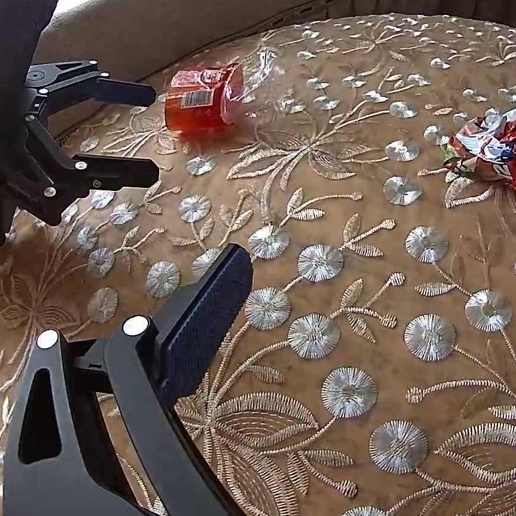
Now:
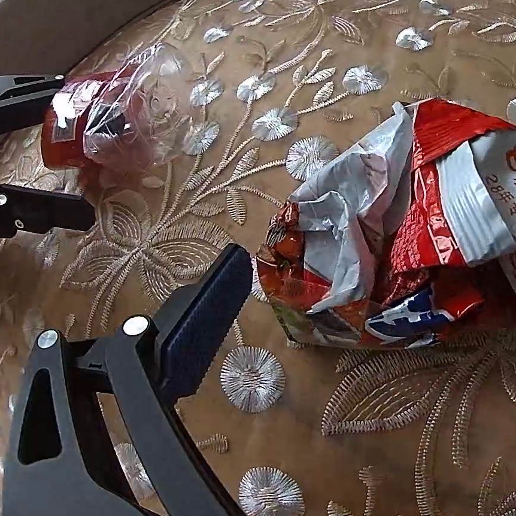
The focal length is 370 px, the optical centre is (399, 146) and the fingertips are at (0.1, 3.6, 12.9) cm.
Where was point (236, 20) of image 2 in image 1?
[317, 49]
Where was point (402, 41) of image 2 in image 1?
[434, 64]
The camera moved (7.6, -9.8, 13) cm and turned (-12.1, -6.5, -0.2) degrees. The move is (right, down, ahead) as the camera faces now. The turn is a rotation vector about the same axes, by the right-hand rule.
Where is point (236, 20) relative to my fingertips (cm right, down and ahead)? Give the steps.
Match in image 1: (317, 49)
Lens distortion: too large to triangulate
Depth by eye: about 24.9 cm
Right of the camera: about -12.3 cm
Down from the camera: about -9.6 cm
Offset = (right, down, depth) - fingertips = (-12.3, -9.6, 24.9) - (0.1, 3.6, 12.9) = (-12.4, -13.2, 12.0) cm
Between the fingers? no
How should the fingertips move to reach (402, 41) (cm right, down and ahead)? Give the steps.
Match in image 1: (434, 64)
Lens distortion: small
Corrected for the turn = (434, 64) rotated by (12.1, 6.5, 0.2) degrees = (482, -26)
Shift in x = 482 - 402 = 80 px
Pixels from centre = 482 - 399 = 83 px
Depth = (focal length * move right - pixels from centre * move ahead) / shift = (370 * 7.6 - 83 * 13) / 80 = (2812 - 1079) / 80 = 1733 / 80 = 21.7 cm
Right of the camera: about 0.2 cm
Down from the camera: about -6.3 cm
Offset = (right, down, depth) - fingertips = (0.2, -6.3, 21.7) - (0.1, 3.6, 12.9) = (0.1, -9.9, 8.8) cm
Between the fingers? no
